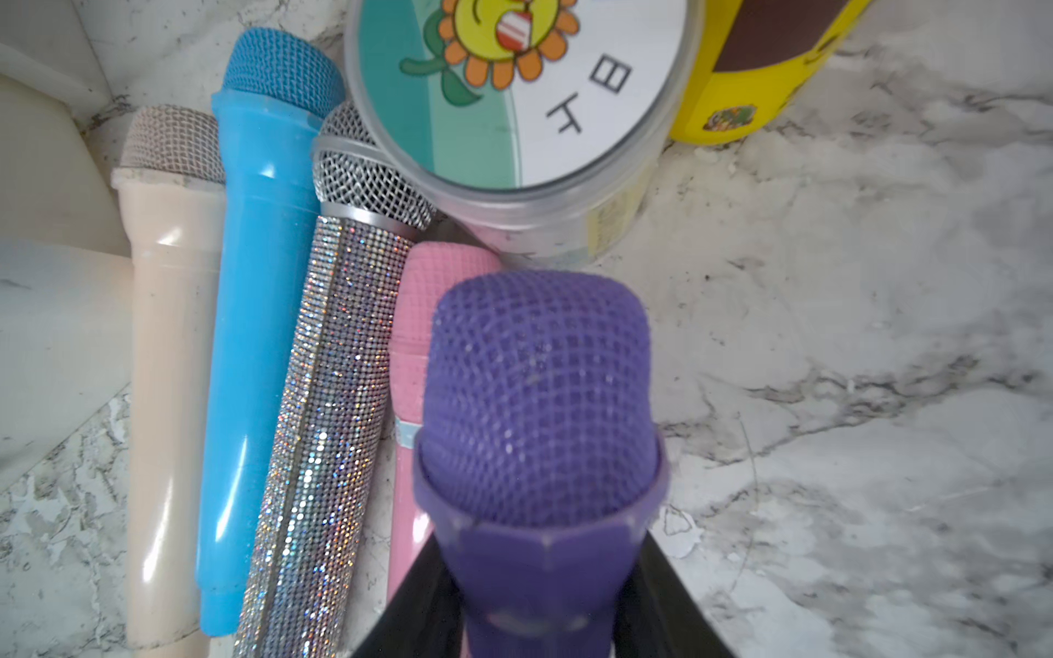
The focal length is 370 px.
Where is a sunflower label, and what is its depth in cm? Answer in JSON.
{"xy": [510, 88], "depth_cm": 8.3}
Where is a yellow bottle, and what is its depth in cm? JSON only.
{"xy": [769, 42], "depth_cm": 9.8}
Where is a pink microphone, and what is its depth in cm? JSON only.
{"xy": [440, 264], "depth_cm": 12.8}
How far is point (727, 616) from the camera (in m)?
0.150
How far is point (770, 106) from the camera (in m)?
0.130
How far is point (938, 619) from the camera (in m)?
0.139
